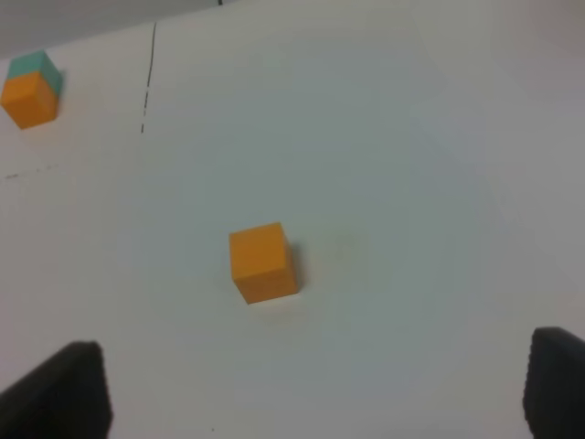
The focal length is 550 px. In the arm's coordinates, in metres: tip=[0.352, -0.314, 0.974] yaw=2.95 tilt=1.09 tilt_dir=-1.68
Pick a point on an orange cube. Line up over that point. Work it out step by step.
Orange cube: pixel (263, 262)
Where the gripper would land: below the image
Gap right in the image ≈ -0.056 m
Gap up in the image ≈ 0.169 m
Image right, in the arm's axes = (cos(yaw), sin(yaw)) = (cos(2.95), sin(2.95)) = (-0.982, 0.190)
Image up, in the arm's axes = (-sin(yaw), cos(yaw)) = (-0.190, -0.982)
Move = gap right × image right + gap up × image up = -0.056 × (-0.982, 0.190) + 0.169 × (-0.190, -0.982) = (0.023, -0.177) m
New position = tip + move = (0.352, -0.314) + (0.023, -0.177) = (0.375, -0.491) m
Length of the move = √(0.023² + (-0.177)²) = 0.178 m
Lined up before moving (within 0.02 m)? 0.178 ≥ 0.02, so no
